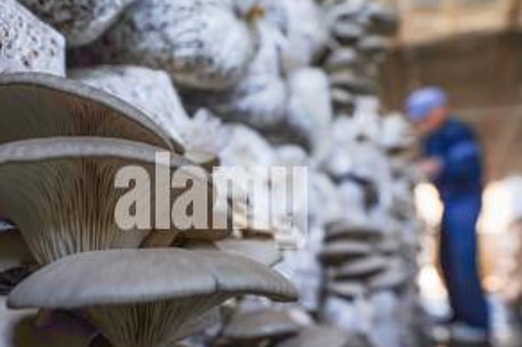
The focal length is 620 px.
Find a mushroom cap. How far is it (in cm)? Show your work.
Pixel: (147, 292)
Opposite edges: (8, 299), (294, 288)
Size in pixels = √((294 − 8)² + (299 − 288)²) = 286 px
Physical size ≈ 10.2 cm
Distance from the camera = focal length × physical size / size in pixels = 620 × 10.2 / 286 = 22.1 cm
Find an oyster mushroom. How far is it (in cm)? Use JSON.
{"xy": [52, 190], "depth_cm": 24.4}
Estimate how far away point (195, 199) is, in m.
0.253
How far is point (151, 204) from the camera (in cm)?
25.2
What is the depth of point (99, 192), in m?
0.250
